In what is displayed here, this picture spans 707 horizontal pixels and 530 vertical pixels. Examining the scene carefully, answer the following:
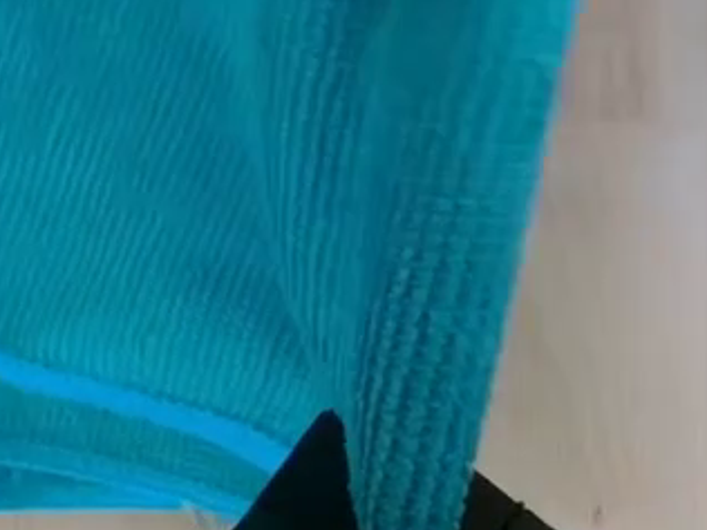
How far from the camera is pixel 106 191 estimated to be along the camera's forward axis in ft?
0.436

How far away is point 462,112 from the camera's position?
0.080 metres

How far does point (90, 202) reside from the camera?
132 mm

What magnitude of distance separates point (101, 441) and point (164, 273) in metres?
0.033

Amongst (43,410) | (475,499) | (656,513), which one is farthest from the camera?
(656,513)

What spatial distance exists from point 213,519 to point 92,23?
96mm

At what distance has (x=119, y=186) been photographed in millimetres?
133

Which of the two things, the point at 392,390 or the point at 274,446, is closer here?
the point at 392,390

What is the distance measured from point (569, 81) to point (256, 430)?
0.094 metres

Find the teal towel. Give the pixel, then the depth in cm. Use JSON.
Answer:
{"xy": [423, 443], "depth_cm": 8.0}

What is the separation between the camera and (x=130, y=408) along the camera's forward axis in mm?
130

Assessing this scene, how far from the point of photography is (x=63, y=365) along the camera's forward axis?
0.128 metres

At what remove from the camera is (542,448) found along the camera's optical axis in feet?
0.496

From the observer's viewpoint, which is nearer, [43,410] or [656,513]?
[43,410]

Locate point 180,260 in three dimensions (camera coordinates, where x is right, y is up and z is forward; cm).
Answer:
(-3.3, 0.1, 13.4)

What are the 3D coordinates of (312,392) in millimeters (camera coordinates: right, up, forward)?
(-8, -24, 134)

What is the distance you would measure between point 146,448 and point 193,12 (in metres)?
0.081

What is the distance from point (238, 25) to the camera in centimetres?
13.0
